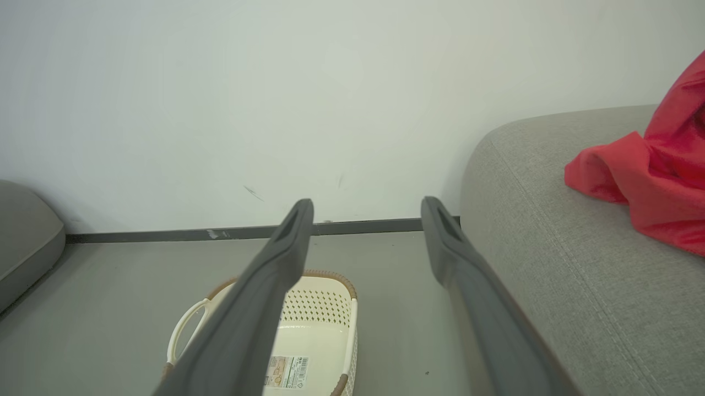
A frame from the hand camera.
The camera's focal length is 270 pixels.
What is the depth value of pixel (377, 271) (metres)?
~0.656 metres
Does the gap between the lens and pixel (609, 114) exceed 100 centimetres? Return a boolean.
false
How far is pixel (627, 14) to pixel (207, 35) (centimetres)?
~69.6 centimetres
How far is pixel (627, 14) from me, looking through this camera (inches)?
~15.5 inches
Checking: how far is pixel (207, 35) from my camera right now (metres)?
~0.496 metres
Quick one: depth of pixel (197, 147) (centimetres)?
~65.3 centimetres
